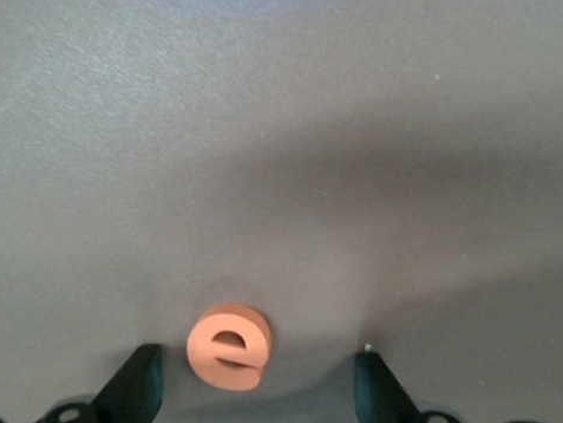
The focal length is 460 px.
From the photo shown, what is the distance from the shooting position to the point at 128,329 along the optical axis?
5.91 inches

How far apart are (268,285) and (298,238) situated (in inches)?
0.70

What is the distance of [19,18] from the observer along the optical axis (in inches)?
5.21

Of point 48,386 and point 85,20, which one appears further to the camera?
point 48,386

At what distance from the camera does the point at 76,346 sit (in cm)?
15.3

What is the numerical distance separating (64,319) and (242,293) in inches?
2.36

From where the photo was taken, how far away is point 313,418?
0.152 m

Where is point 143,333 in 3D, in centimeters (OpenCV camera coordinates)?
(-4.5, 4.0, 15.0)

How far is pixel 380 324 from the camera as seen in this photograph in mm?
143

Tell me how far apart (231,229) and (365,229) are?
4.1 centimetres

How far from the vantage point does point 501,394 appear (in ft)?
0.476

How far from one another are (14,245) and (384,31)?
0.430ft

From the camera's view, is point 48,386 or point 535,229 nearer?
point 535,229

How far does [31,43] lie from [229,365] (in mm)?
113

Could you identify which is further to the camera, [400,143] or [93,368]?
[93,368]

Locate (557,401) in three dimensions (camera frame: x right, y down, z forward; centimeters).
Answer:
(8.8, 6.0, 14.4)

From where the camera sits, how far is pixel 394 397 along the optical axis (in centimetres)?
12.0

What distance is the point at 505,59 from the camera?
12.5 cm

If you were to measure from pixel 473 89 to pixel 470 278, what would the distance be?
0.056 meters

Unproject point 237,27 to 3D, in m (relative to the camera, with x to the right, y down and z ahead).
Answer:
(-0.012, -0.052, 0.128)

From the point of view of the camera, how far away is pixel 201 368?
0.141 m
